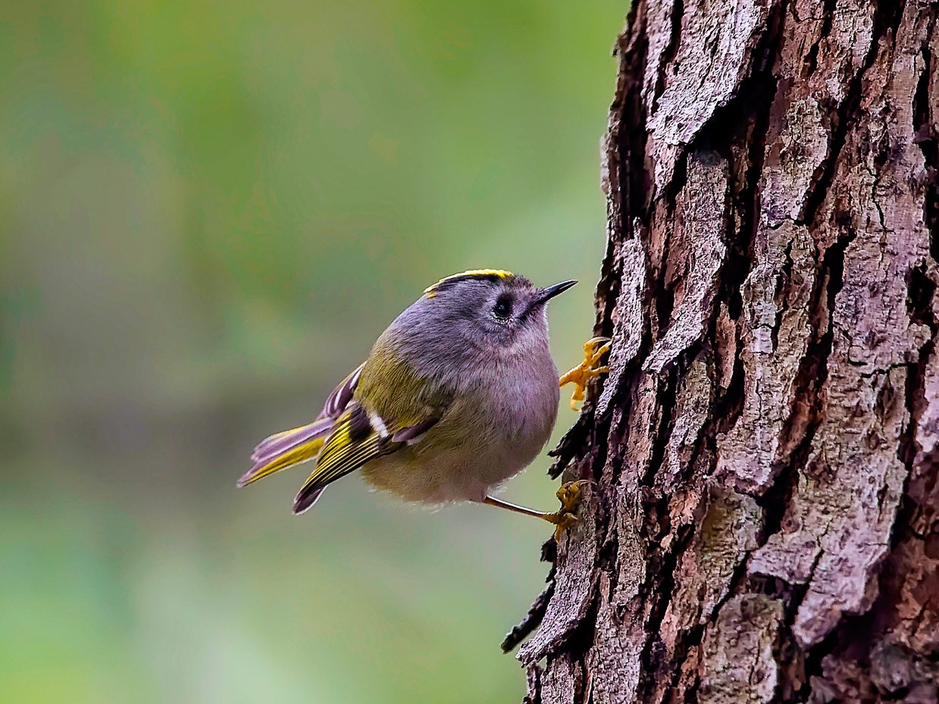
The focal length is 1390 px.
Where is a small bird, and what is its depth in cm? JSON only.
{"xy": [444, 401], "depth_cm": 29.0}
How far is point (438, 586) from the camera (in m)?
0.350
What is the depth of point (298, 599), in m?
0.339
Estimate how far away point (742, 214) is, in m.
0.206
